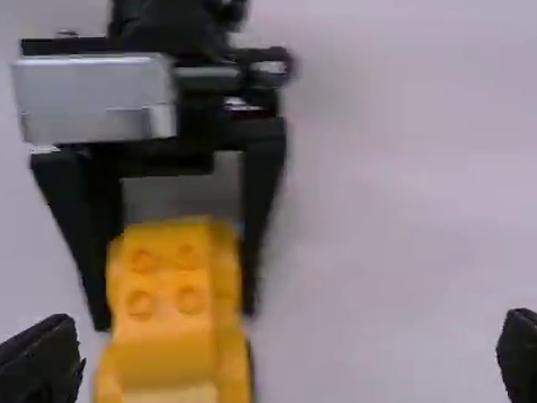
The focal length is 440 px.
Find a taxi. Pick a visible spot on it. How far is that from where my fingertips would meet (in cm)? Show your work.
Where the fingertips would meet: pixel (291, 336), depth ≈ 9.5 cm
Taxi: pixel (165, 332), depth ≈ 14.8 cm
Forward = object depth - fingertip depth = 14.8 - 9.5 = 5.3 cm
Right of the fingertips ≈ -4.2 cm
Down from the fingertips ≈ 1.8 cm
Straight-line distance = √(forward² + right² + down²) = √(5.3² + (-4.2)² + 1.8²) = 7.0 cm
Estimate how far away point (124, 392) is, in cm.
15.2
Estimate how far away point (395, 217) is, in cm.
24.9
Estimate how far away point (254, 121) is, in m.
0.185
